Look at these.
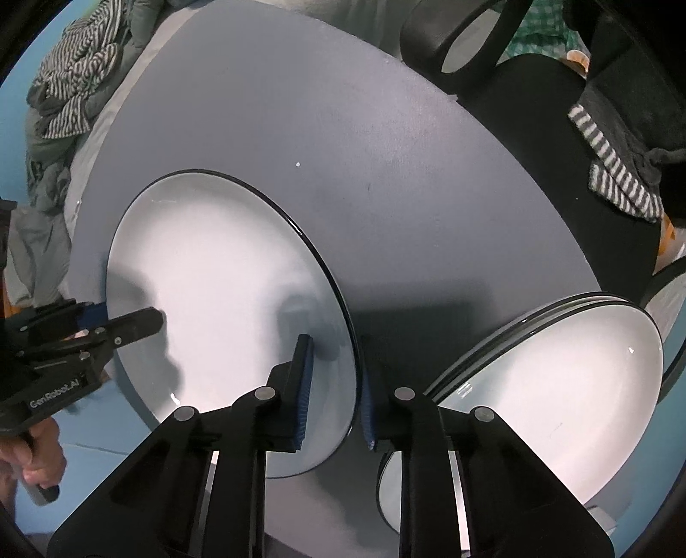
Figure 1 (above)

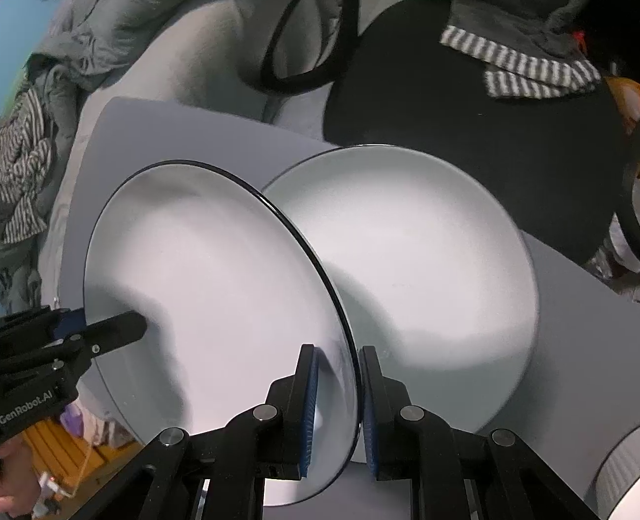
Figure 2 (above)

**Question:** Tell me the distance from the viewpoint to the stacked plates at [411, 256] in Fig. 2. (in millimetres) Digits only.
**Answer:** 151

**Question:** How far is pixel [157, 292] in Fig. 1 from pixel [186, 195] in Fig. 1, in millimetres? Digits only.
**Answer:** 71

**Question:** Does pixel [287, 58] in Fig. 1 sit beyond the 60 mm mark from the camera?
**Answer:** yep

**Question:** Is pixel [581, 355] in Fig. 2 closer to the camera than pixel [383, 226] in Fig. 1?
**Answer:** nope

